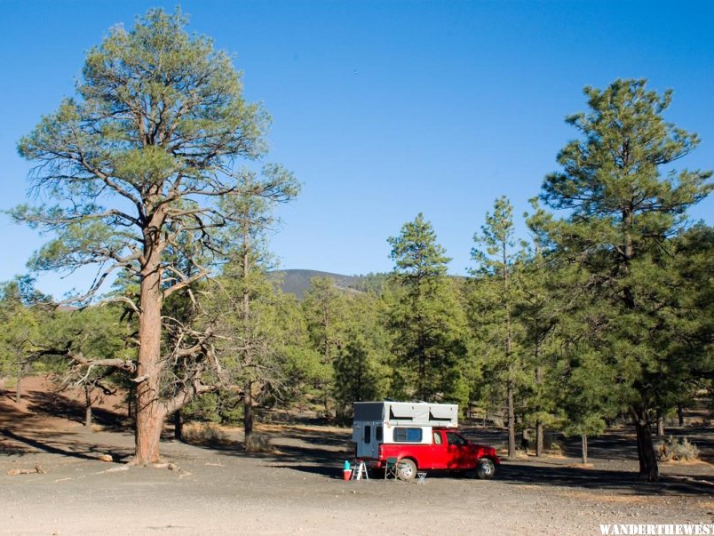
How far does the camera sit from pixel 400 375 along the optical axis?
37.5m

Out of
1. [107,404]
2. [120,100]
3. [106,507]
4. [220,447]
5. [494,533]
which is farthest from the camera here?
[107,404]

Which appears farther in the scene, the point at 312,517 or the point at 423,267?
the point at 423,267

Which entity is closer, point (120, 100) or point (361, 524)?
point (361, 524)

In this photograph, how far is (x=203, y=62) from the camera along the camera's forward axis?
78.0ft

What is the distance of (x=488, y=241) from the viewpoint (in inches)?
1508

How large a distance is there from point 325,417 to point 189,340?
38.1m

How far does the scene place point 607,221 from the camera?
20998 millimetres

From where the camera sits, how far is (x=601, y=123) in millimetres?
22106

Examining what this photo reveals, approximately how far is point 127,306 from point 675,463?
27.0m

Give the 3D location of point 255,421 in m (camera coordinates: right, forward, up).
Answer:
(-9.15, 59.23, -13.84)

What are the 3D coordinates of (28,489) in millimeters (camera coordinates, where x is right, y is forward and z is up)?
(-8959, 18010, -6039)

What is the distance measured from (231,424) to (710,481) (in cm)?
3504

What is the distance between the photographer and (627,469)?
2951 centimetres

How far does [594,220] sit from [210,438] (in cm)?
2861

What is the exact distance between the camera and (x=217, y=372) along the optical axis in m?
24.2

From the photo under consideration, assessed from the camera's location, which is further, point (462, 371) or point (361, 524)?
point (462, 371)

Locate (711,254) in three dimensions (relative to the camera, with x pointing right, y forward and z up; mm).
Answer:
(11062, 20395, 414)

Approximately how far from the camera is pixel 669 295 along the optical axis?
20.0 m

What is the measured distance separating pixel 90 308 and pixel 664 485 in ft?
66.9

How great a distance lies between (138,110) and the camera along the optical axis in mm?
24019

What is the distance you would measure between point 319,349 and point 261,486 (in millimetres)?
47131

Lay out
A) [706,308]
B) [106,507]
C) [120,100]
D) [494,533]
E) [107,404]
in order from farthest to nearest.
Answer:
[107,404] → [120,100] → [706,308] → [106,507] → [494,533]
